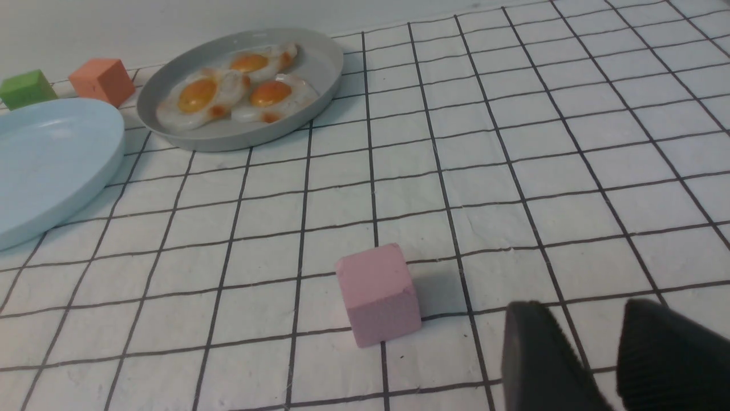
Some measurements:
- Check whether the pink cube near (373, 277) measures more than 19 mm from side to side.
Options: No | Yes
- Yes
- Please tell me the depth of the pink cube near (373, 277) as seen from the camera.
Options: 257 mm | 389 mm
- 257 mm
